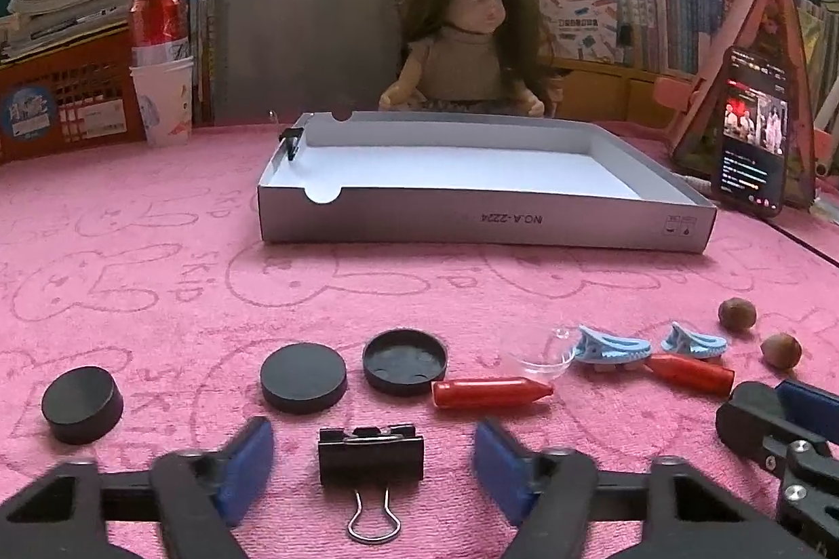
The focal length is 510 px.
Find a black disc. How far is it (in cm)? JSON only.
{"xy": [302, 380], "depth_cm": 18.9}
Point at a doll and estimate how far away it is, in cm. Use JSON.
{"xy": [472, 24], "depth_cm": 48.0}
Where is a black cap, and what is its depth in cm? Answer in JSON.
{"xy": [80, 404], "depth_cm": 16.7}
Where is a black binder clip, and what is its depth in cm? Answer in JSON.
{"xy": [363, 456], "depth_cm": 14.8}
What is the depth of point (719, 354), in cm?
20.2
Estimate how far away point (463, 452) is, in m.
0.169
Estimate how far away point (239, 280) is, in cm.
26.5
